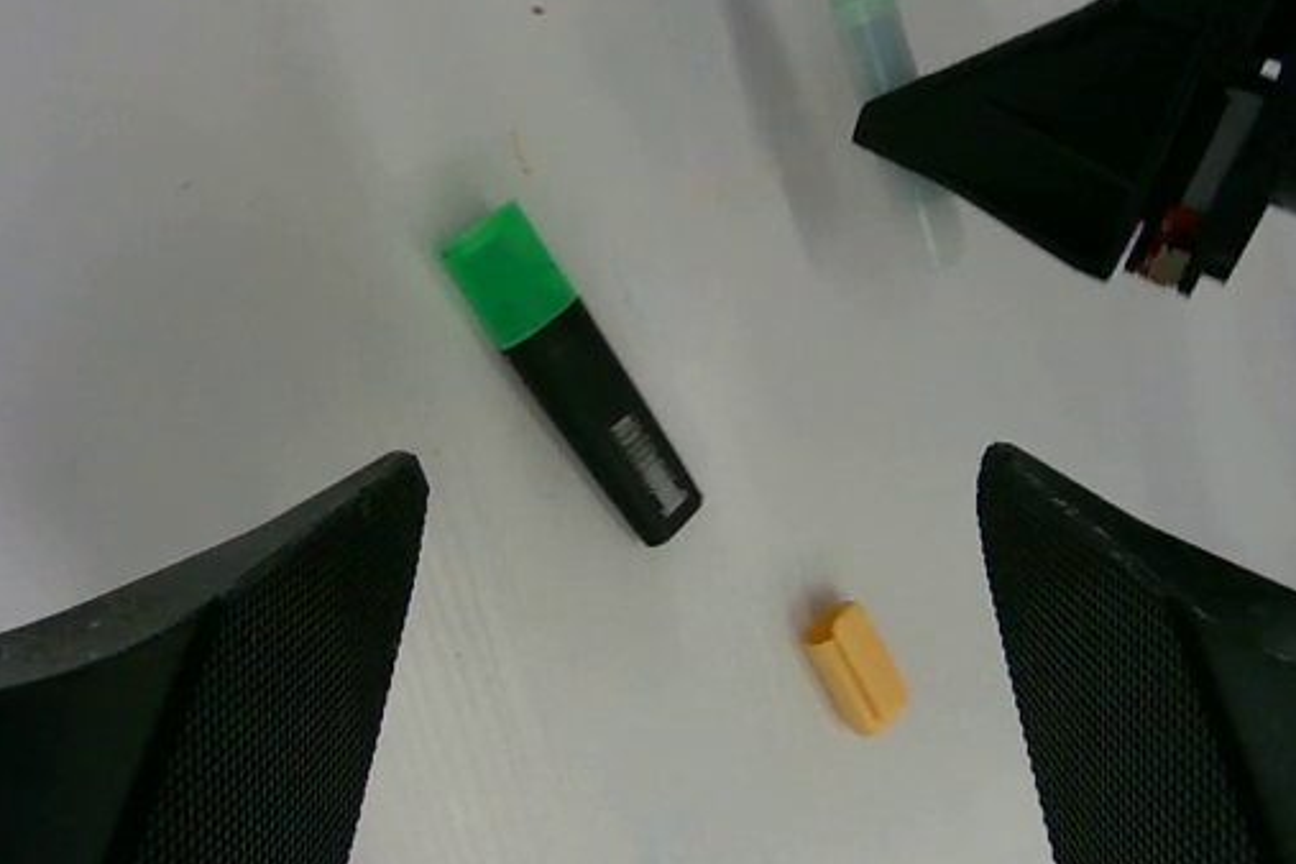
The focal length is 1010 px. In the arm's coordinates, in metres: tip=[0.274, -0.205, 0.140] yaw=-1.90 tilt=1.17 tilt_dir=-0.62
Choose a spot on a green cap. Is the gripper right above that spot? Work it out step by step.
Green cap: at (499, 262)
Spot straight below the gripper: (408, 501)
Offset right in the image ≈ 0.016 m
Offset up in the image ≈ 0.062 m
Image right, in the arm's axes = (cos(yaw), sin(yaw)) = (cos(-1.90), sin(-1.90)) = (-0.323, -0.946)
Image up, in the arm's axes = (-sin(yaw), cos(yaw)) = (0.946, -0.323)
Move = offset right * image right + offset up * image up = 0.016 * (-0.323, -0.946) + 0.062 * (0.946, -0.323) = (0.053, -0.035) m
New position = tip + move = (0.274, -0.205) + (0.053, -0.035) = (0.327, -0.240) m
Length of the move = sqrt(0.053^2 + (-0.035)^2) = 0.064 m
Lined up (within 0.02 m)? 0.064 >= 0.02, so no
